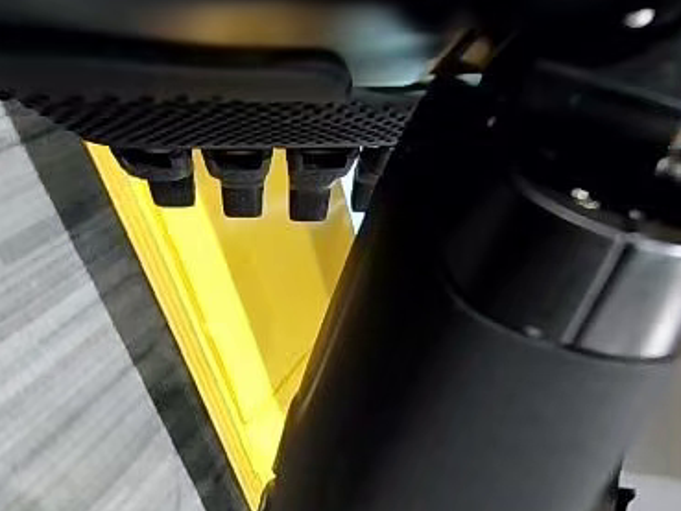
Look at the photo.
Input: Give the depth of pixel (32, 463) relative to the camera.
Options: 670 mm | 1173 mm
Output: 670 mm
Input: Is it the case that pixel (50, 11) is closer to the camera than pixel (95, 449)?
Options: No | Yes
Output: Yes
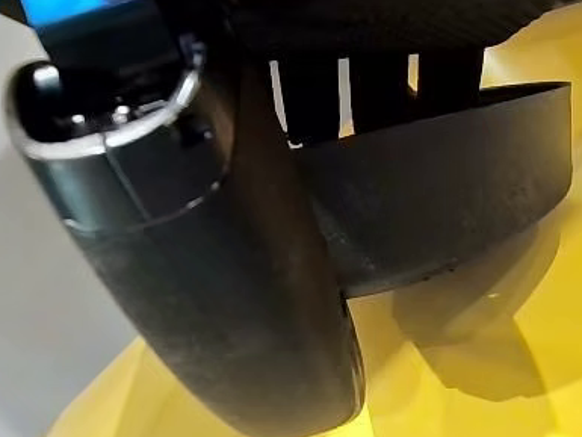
Input: Give the depth of pixel (292, 374) relative to the camera.
Options: 69 mm | 41 mm
Output: 69 mm
Input: Is it the case that pixel (393, 14) is closer to the camera than pixel (525, 161)?
Options: No | Yes
Output: Yes
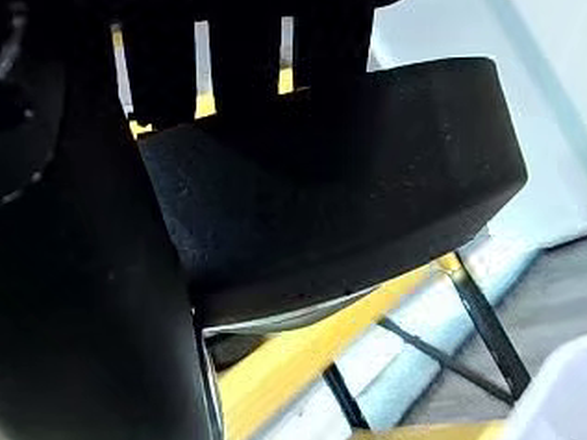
Input: Give the depth of pixel (352, 222) relative to the camera.
Options: 174 mm | 82 mm
Output: 82 mm
Input: Is it the case that pixel (437, 84) is closer to the camera than pixel (123, 305)?
Options: No | Yes
Output: No
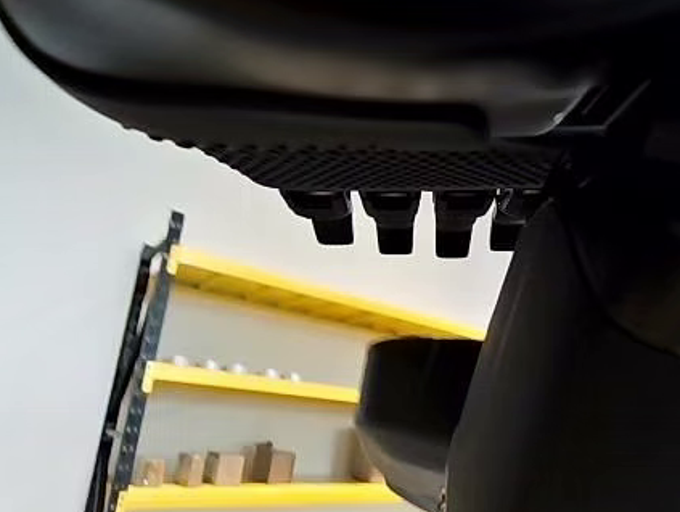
Input: Give the depth of pixel (381, 55) relative to the camera.
Options: 29 mm | 15 mm | 7 mm | 57 mm
Output: 57 mm
Input: Is it the case that pixel (277, 128) is closer to the camera than pixel (436, 488)?
Options: Yes | No
Output: Yes
